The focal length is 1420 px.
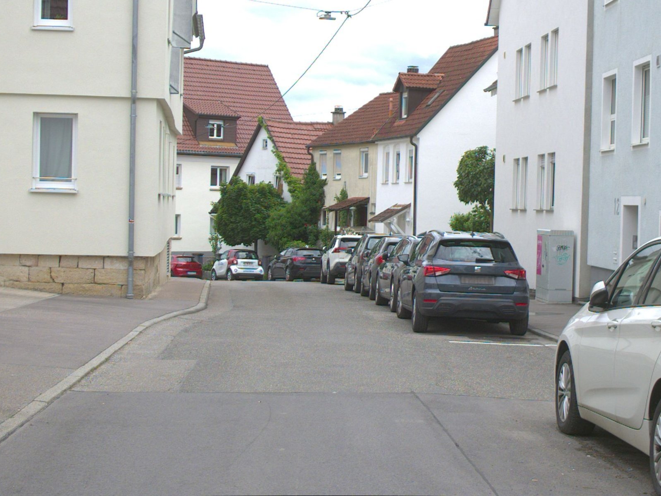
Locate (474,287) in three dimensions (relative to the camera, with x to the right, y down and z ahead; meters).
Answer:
(2.10, 0.57, 20.64)

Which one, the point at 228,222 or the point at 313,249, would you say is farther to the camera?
the point at 228,222

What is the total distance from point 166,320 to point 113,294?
5203 mm

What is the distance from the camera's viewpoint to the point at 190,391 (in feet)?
43.0

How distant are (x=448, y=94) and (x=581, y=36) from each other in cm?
2910

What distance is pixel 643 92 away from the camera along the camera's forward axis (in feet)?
81.5

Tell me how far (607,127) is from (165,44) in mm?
8710

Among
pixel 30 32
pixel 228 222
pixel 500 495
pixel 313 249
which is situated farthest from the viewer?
pixel 228 222

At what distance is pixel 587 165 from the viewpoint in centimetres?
2953

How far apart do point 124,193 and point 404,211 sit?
32.1 metres

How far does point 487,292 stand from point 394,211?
1627 inches

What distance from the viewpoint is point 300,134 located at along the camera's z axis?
74621 millimetres

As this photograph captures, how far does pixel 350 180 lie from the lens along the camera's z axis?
6644 centimetres

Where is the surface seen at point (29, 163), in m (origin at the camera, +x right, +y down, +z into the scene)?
(-5.64, -1.58, 26.52)

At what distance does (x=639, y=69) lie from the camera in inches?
995

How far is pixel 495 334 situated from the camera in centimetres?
2144

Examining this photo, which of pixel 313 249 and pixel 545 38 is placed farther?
pixel 313 249

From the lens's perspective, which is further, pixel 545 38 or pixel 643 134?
pixel 545 38

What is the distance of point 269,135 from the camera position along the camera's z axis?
7491cm

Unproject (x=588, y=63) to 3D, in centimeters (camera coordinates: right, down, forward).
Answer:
(541, -383, 2969)

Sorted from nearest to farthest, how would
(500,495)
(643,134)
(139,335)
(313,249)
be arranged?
1. (500,495)
2. (139,335)
3. (643,134)
4. (313,249)

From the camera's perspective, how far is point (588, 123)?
29431 mm

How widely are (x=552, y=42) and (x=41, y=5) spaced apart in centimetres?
1275
